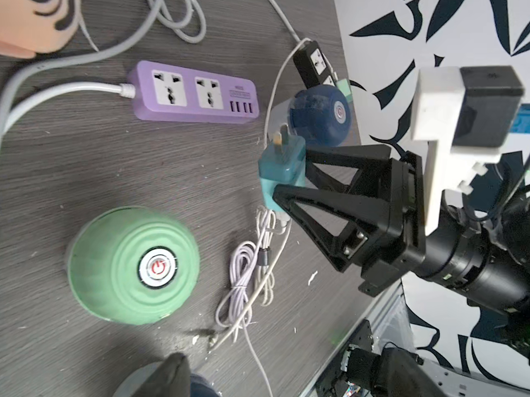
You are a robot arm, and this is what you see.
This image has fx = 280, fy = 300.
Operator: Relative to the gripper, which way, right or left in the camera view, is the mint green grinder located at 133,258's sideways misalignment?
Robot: left
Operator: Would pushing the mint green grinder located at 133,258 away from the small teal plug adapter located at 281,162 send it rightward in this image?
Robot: no
